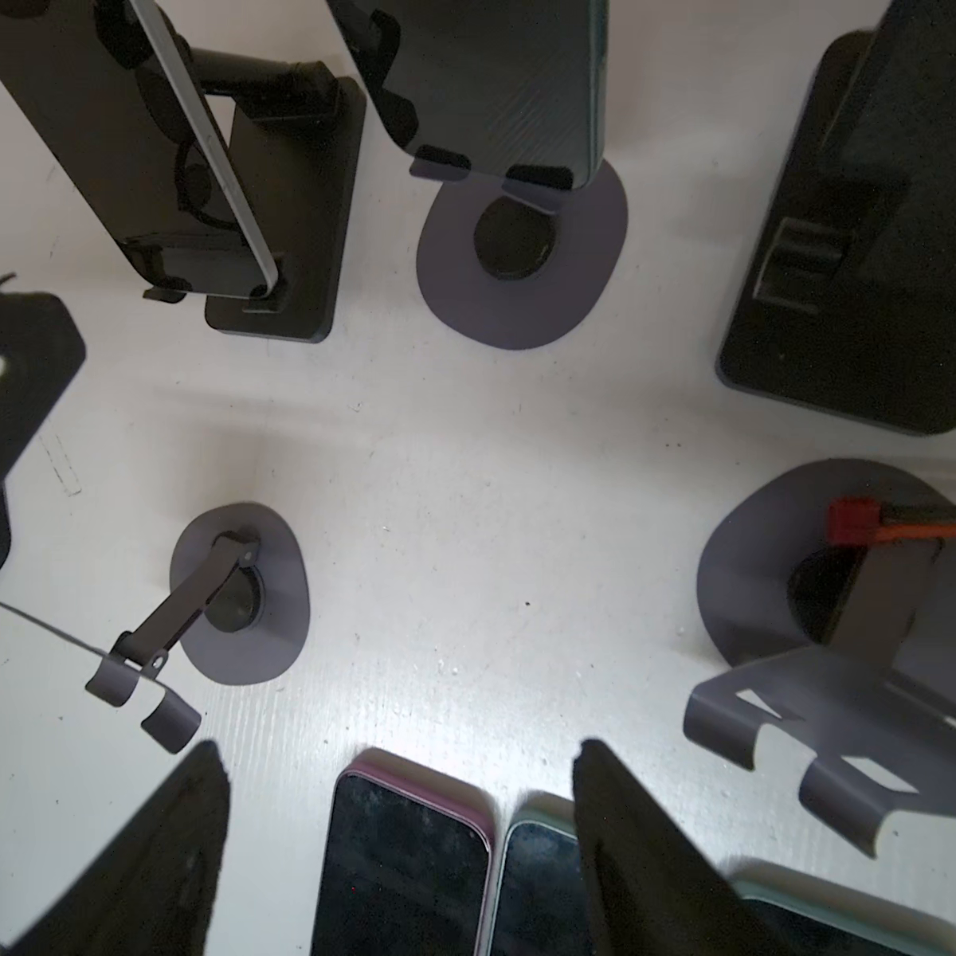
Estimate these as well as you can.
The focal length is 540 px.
- Will the fingertips go beyond the phone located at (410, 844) if the gripper is pushed forward 10 centimeters? Answer in JSON.
- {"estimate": true}
- If the robot picked up the black stand located at (931, 193), which horizontal direction would it need to carry it to reach the phone? Answer in JSON.
- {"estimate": "left"}
- which direction in depth does the black stand located at (931, 193) travel to get to the phone: farther from the camera or closer to it? Answer in JSON.
- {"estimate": "farther"}
